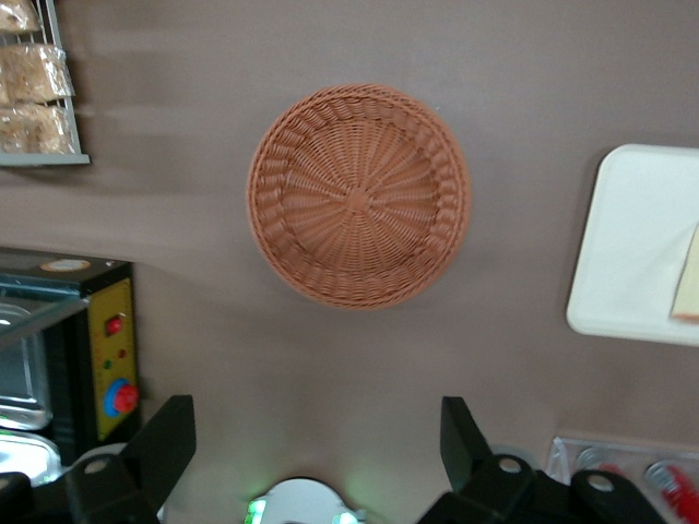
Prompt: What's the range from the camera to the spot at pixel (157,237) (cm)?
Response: 65.0

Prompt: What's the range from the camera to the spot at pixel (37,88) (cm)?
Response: 56.2

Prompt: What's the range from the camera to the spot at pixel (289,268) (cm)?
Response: 59.5

